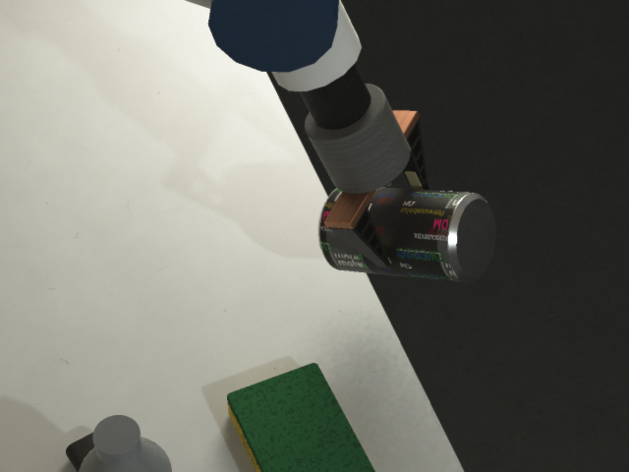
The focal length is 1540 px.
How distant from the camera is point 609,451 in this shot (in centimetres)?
221.3

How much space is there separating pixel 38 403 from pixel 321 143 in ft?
1.011

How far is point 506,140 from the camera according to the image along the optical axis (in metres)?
2.623

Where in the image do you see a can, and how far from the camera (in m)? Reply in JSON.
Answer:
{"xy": [420, 235], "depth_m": 1.112}

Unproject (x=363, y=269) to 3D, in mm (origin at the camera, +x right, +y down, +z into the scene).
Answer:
(37, 26, 1165)

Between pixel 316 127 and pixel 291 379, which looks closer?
pixel 316 127

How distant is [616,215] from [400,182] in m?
0.358

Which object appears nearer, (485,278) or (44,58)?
(44,58)

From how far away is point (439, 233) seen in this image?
43.42 inches

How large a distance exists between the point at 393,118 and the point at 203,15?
43.3 cm

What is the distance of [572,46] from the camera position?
2.772 metres

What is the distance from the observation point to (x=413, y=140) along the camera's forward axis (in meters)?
1.145

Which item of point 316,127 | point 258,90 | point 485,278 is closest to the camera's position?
point 316,127

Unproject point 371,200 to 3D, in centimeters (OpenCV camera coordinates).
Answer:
(4.2, -2.7, 114.9)

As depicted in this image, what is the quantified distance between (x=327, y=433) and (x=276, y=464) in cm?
4.5

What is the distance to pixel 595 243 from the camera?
2469 millimetres

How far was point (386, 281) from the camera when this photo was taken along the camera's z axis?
2.425 metres

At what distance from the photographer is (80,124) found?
1.371 meters
